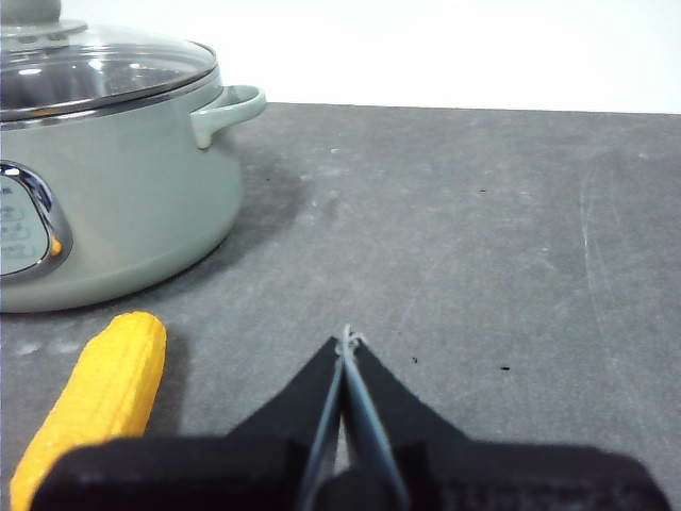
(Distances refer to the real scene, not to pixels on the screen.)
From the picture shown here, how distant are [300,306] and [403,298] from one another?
2.87 inches

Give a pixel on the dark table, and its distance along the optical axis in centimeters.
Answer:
(510,235), 40.5 centimeters

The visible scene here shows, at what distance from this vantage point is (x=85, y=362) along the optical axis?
246 millimetres

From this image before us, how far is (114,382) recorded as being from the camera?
23.5 cm

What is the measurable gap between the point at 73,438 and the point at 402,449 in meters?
0.191

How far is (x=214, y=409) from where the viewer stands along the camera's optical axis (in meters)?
0.262

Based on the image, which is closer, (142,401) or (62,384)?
(142,401)

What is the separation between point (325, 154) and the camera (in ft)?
1.866

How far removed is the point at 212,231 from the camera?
1.156ft

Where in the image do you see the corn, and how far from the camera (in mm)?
[97, 400], 224 mm

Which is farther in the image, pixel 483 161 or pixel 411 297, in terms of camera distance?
pixel 483 161

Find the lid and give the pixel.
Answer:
(97, 70)

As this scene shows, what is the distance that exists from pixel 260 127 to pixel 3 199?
42.9 centimetres

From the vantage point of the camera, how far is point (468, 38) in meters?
0.655

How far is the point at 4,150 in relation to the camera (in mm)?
250

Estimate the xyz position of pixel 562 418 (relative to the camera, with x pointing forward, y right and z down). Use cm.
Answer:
(25.2, 11.1, 8.6)

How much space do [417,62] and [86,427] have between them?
0.624 meters

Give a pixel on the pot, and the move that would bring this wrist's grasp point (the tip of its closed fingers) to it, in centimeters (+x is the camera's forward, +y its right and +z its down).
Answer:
(105,201), offset (14.9, -14.2, -5.7)

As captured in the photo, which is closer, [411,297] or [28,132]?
[28,132]

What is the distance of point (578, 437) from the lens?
24.3cm

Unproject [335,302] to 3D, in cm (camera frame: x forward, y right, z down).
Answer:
(33.5, -0.9, 3.4)
